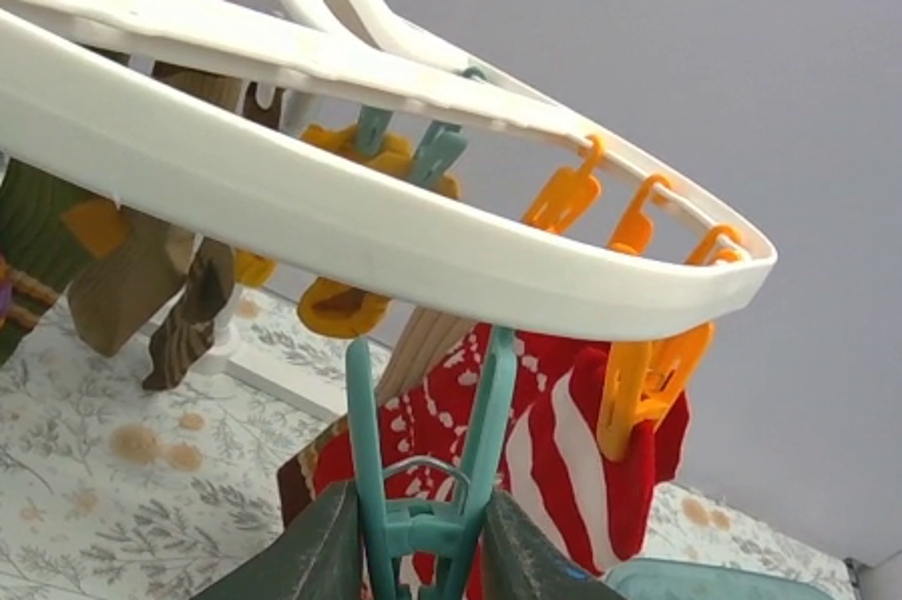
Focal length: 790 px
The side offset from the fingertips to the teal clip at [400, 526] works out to 0.3 cm to the left.
